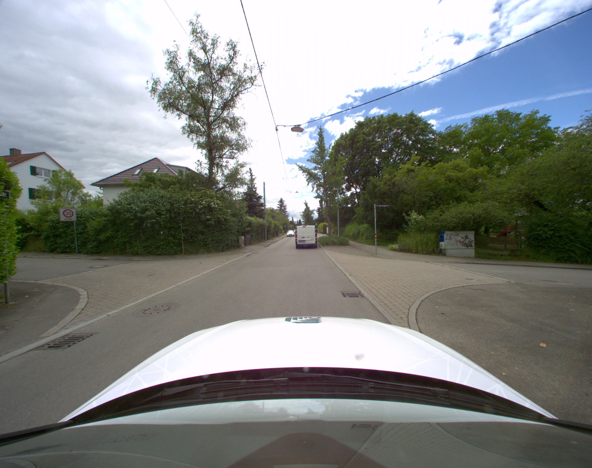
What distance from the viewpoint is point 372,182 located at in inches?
821

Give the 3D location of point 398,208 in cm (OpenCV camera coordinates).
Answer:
(826, -204, 1852)

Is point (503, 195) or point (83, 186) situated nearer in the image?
point (503, 195)

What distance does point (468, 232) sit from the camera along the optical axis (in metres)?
14.0

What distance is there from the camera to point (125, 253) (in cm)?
1463

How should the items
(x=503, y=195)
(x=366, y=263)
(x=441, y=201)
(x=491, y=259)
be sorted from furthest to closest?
(x=441, y=201) > (x=503, y=195) > (x=491, y=259) > (x=366, y=263)

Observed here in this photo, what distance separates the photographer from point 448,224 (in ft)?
46.9

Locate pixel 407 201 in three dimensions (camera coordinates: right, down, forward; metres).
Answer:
(8.95, -2.60, 18.51)

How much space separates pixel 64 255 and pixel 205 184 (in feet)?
32.5

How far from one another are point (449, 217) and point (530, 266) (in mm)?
4634

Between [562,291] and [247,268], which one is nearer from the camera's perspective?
[562,291]

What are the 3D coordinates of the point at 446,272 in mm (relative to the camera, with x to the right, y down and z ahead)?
(5906, 1573, 8929)

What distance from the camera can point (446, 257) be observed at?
13486 mm

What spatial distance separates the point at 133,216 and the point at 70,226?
5988 millimetres

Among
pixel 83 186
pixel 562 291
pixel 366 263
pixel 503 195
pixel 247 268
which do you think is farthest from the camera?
pixel 83 186

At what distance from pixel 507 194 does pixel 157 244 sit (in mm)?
23682

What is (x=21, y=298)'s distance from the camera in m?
5.42

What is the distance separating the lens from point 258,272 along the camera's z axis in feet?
27.8

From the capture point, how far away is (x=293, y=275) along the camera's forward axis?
779 cm

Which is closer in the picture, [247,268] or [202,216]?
[247,268]

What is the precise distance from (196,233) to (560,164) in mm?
23316

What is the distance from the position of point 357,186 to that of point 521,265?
24.8 metres

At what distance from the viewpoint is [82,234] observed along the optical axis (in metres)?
14.9
